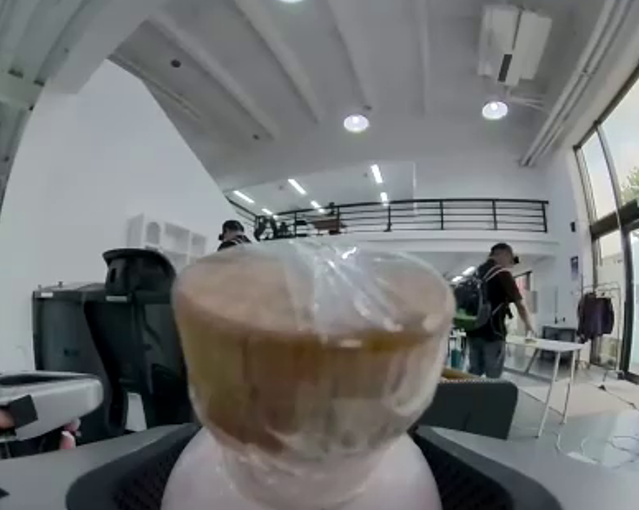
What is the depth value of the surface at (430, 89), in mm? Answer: 4260 millimeters
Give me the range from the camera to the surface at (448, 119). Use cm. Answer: 495.5 centimeters
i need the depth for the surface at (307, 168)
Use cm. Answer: 585.5 centimeters
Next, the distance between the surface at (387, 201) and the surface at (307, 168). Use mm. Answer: 1995 millimeters
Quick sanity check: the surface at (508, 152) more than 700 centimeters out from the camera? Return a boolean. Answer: false
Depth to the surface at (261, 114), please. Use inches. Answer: 203.0 inches
